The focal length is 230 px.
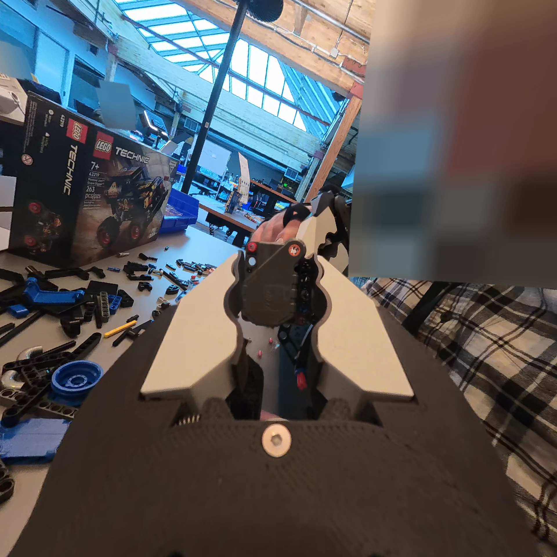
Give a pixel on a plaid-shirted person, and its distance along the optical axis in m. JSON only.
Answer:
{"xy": [482, 346], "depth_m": 0.222}

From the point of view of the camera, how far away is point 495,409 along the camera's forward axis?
19.4 centimetres

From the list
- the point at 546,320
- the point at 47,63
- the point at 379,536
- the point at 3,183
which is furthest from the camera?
the point at 47,63

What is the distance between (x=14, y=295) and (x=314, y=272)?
0.996 feet

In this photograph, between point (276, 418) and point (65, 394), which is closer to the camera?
point (65, 394)

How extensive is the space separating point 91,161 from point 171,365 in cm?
33.2

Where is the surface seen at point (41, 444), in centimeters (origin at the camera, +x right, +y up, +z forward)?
(-14.7, -10.3, 14.5)

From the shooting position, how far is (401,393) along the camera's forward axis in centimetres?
6.2

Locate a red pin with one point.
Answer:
[301,381]

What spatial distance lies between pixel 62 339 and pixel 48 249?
156 millimetres

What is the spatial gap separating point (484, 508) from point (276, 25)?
5.016 m

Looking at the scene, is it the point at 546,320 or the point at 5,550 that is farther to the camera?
the point at 546,320

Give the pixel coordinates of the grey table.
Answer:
(193, 241)

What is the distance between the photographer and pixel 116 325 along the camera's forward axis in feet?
0.882

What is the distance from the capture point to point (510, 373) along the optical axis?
0.194 m

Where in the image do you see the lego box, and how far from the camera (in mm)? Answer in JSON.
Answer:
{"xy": [90, 186], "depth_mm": 296}

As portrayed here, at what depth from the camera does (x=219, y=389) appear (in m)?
0.068

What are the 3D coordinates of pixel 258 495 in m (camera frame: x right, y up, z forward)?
(-0.004, -0.039, 0.042)

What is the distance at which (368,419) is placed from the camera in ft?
0.201

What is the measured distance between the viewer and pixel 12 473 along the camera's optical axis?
0.134m

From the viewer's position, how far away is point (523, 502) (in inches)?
6.57
